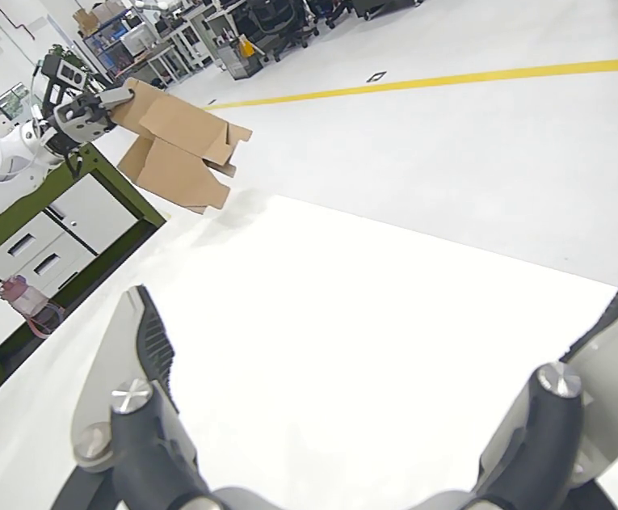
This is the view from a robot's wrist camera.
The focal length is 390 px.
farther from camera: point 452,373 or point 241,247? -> point 241,247
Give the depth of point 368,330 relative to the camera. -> approx. 37.2 cm
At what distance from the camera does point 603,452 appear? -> approx. 6.7 cm
